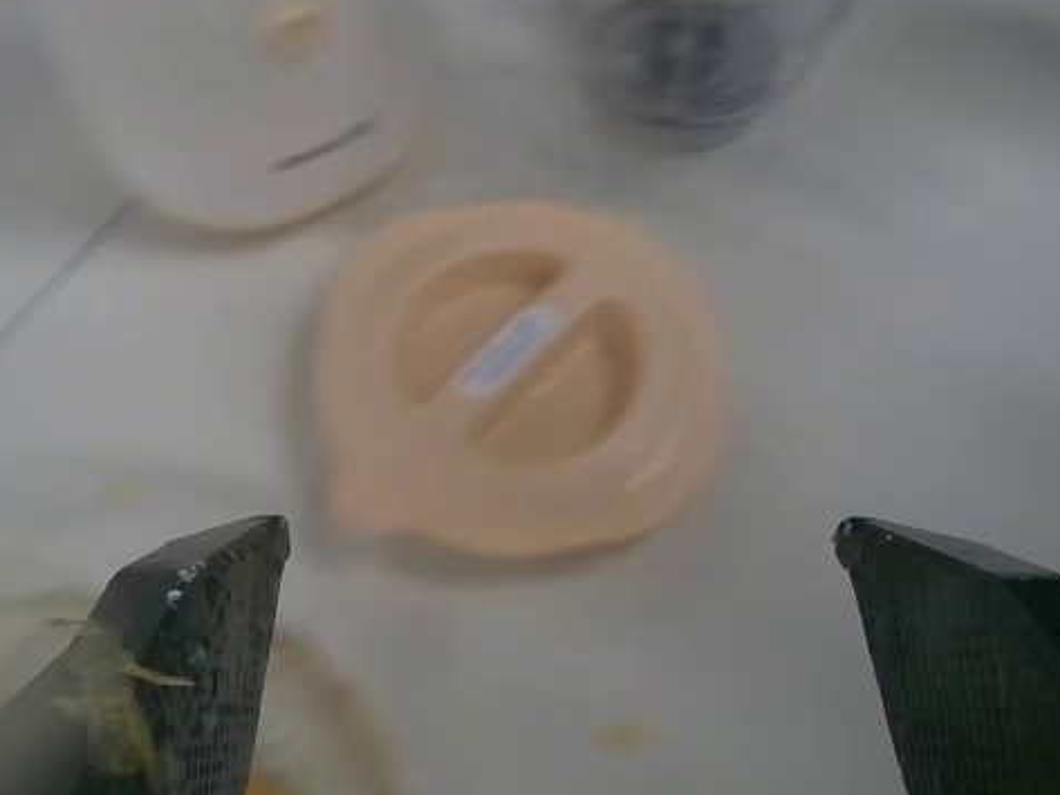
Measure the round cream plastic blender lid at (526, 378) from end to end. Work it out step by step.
True span: about 13.0 cm
Endpoints: (317, 378), (722, 378)
Apparent span = 722 - 317 = 405 px
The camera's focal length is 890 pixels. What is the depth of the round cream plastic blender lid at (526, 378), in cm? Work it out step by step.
Distance from the camera = focal length * true span / apparent span = 890 * 13.0 / 405 = 28.6 cm
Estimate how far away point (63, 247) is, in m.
0.330
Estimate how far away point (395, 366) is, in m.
0.276
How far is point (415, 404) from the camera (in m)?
0.270
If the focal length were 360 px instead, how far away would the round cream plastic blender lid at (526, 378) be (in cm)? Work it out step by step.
Distance from the camera = focal length * true span / apparent span = 360 * 13.0 / 405 = 11.6 cm
